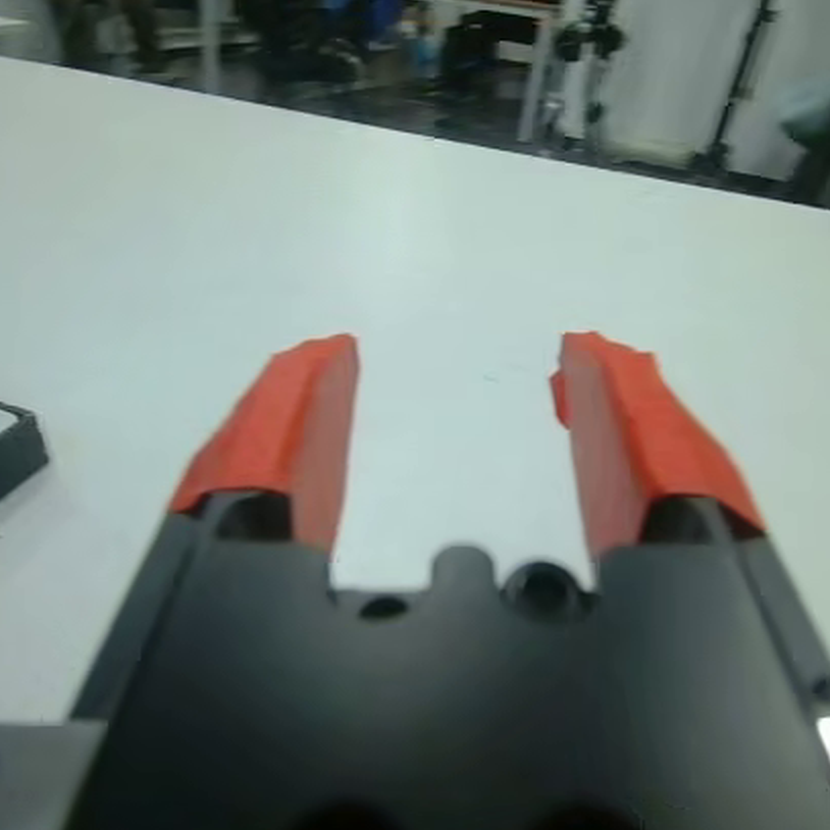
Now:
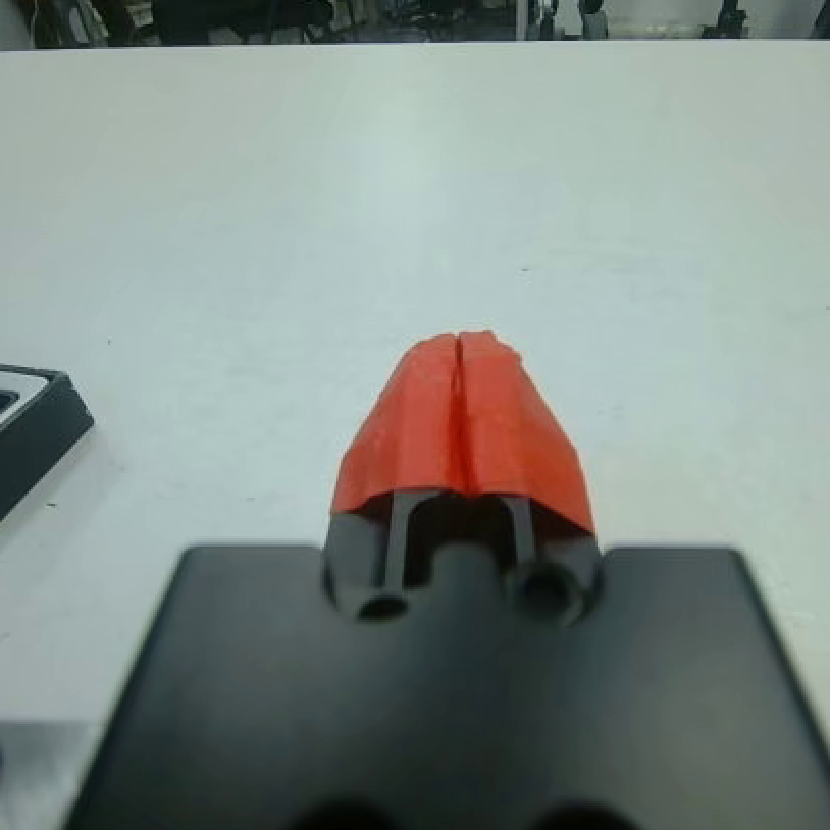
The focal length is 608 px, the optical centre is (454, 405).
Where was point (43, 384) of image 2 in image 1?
[12, 421]
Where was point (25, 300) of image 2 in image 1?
[6, 324]
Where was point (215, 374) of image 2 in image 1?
[176, 430]
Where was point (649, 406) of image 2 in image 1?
[566, 527]
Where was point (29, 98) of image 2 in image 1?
[46, 114]
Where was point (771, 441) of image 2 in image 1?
hidden
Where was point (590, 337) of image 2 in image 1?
[527, 451]
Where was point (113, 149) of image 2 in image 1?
[119, 183]
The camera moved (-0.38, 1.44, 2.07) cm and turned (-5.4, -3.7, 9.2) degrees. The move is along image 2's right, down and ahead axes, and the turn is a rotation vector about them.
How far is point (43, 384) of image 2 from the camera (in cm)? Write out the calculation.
Match in image 1: (12, 421)
Lens distortion: small
Corrected for the turn = (12, 421) rotated by (5.4, 3.7, -9.2) degrees = (74, 429)
Parallax in y = 429 − 384 = 45 px
Pixels from centre = 429 − 405 = 24 px
Depth = (focal length × move down − pixels from centre × move ahead) / parallax = (608 × 1.44 − 24 × 2.07) / 45 = (875.52 − 49.68) / 45 = 825.84 / 45 = 18.4 cm
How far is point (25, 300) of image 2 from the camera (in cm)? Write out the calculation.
Match in image 1: (6, 324)
Lens distortion: small
Corrected for the turn = (6, 324) rotated by (5.4, 3.7, -9.2) degrees = (48, 338)
Parallax in y = 338 − 300 = 38 px
Pixels from centre = 338 − 405 = -67 px
Depth = (focal length × move down − pixels from centre × move ahead) / parallax = (608 × 1.44 − (-67) × 2.07) / 38 = (875.52 − (-138.69)) / 38 = 1014.21 / 38 = 26.7 cm
